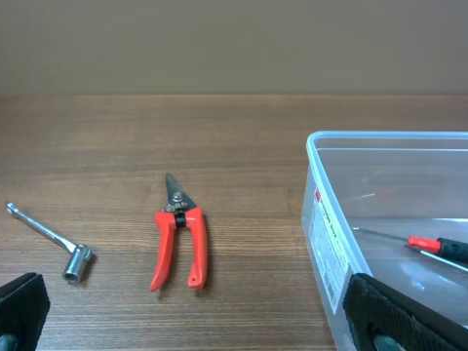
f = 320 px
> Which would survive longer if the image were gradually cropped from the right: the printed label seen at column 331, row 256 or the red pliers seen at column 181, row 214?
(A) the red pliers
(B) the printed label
A
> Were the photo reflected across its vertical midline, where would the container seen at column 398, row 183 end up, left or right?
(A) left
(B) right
A
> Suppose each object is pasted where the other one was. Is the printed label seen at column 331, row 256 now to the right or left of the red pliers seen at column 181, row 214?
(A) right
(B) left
B
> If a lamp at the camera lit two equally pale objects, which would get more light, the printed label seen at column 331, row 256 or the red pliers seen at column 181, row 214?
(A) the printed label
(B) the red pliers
A
